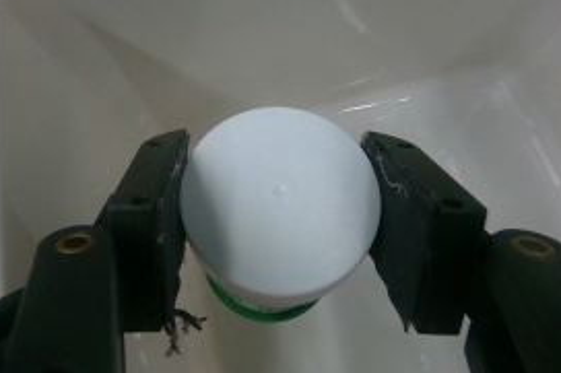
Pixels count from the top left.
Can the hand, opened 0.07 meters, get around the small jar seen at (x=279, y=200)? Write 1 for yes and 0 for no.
1
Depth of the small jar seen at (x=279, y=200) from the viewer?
Approximately 8.9 centimeters.
